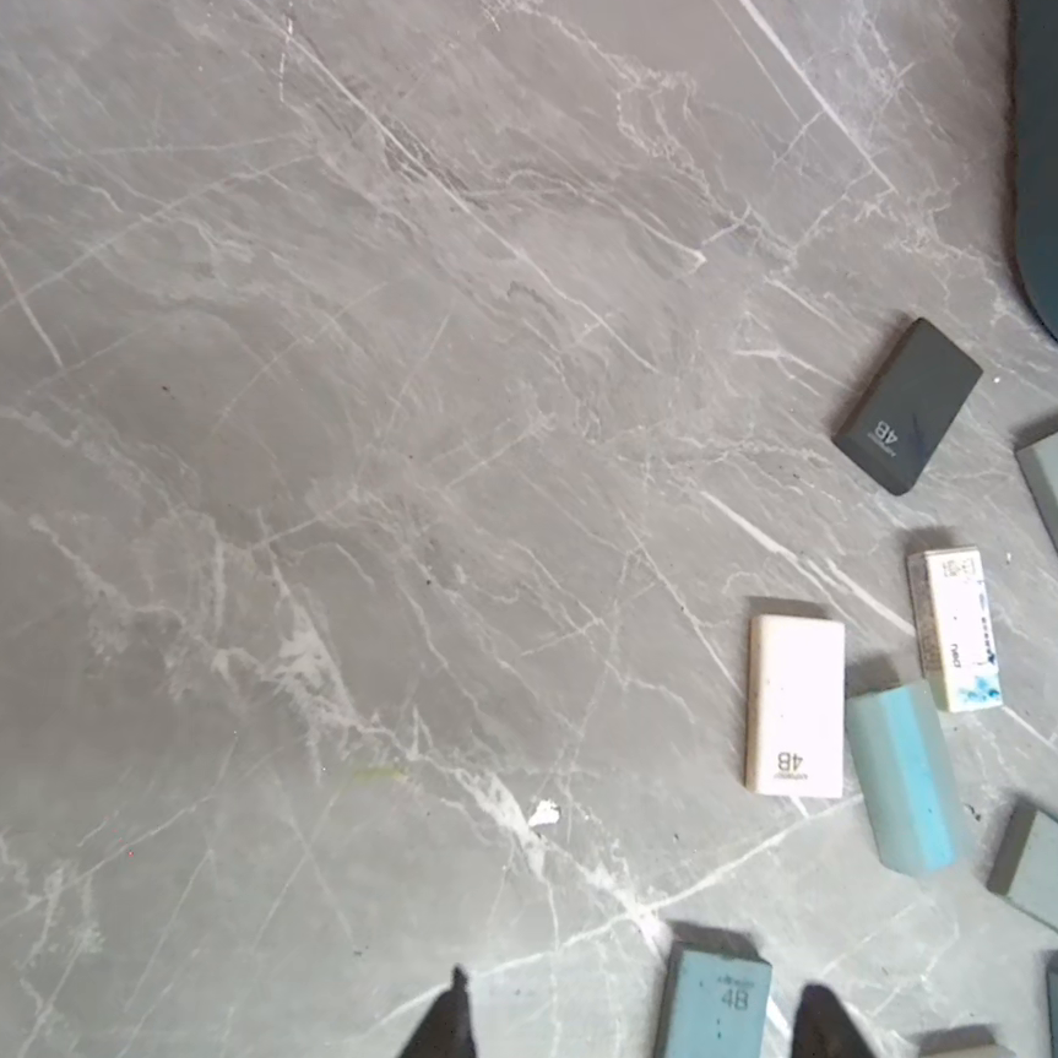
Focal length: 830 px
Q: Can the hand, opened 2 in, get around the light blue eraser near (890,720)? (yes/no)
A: Yes.
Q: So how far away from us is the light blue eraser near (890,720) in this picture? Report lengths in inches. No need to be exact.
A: Looks like 9 in.
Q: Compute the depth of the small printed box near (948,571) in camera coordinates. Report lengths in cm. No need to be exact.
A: The small printed box near (948,571) sits about 23 cm away.
